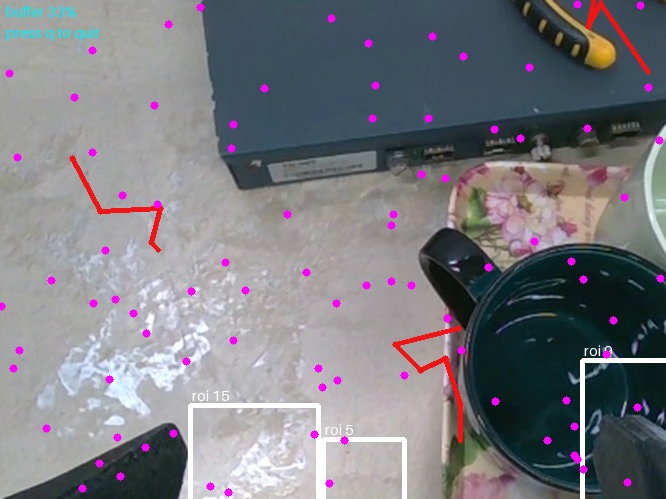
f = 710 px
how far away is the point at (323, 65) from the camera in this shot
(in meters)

~0.327 m.

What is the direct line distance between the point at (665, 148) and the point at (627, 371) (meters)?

~0.096 m.

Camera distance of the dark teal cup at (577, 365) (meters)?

~0.302 m.

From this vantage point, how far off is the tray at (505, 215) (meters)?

~0.342 m.

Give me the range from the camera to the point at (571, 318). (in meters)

~0.297 m.

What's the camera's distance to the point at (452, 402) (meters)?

~0.313 m.

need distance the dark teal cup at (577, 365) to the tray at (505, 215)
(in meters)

~0.083 m.

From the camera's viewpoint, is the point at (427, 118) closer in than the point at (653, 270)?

No.

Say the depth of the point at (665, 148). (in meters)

~0.266 m.

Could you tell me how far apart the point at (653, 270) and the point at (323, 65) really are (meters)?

~0.171 m.

